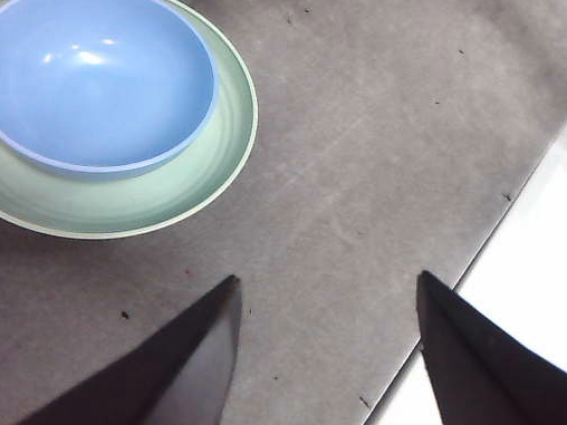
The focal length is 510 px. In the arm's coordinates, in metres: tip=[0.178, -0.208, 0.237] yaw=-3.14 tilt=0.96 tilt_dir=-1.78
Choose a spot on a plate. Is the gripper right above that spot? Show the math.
Plate: pixel (228, 155)
Where the gripper would land: (225, 408)
Offset right in the picture ~ -0.021 m
Offset up in the picture ~ 0.142 m
Picture right, in the arm's axes = (cos(yaw), sin(yaw)) = (cos(-3.14), sin(-3.14)) = (-1.000, -0.002)
Picture up, in the arm's axes = (-sin(yaw), cos(yaw)) = (0.002, -1.000)
Move = offset right * picture right + offset up * picture up = -0.021 * (-1.000, -0.002) + 0.142 * (0.002, -1.000) = (0.021, -0.142) m
Goal = tip + move = (0.178, -0.208) + (0.021, -0.142) = (0.199, -0.350) m
Length of the move = sqrt(0.021**2 + (-0.142)**2) = 0.144 m
Lined up (within 0.02 m)? 0.144 >= 0.02, so no
